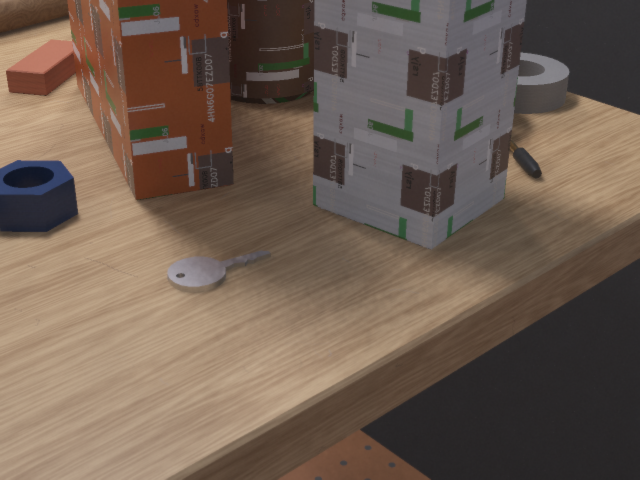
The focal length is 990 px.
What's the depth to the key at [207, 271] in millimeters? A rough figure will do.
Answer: 441 mm
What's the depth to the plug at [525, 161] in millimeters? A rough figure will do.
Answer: 538 mm
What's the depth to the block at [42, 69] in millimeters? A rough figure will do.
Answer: 632 mm
